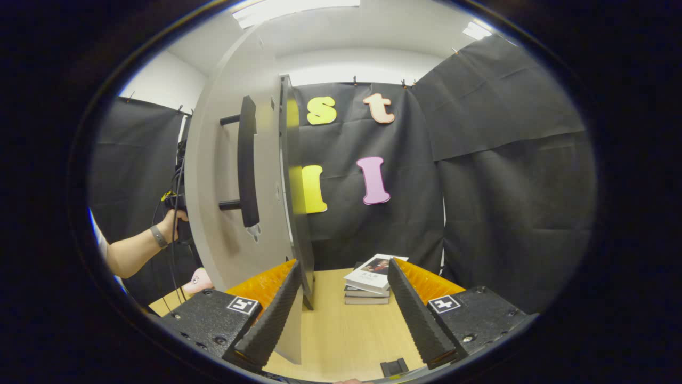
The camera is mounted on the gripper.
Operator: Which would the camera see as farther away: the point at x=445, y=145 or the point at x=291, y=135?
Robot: the point at x=445, y=145
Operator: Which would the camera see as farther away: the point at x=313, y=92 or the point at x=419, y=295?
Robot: the point at x=313, y=92
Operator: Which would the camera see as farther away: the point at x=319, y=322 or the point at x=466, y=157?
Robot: the point at x=466, y=157
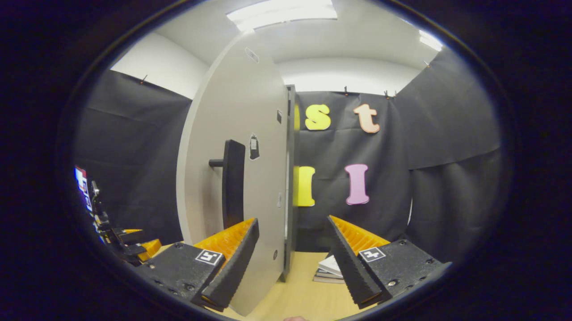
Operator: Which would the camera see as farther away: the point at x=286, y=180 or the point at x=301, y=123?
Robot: the point at x=301, y=123
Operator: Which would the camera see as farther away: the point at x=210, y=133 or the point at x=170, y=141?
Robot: the point at x=170, y=141
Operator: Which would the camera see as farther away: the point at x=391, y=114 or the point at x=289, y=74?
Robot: the point at x=289, y=74
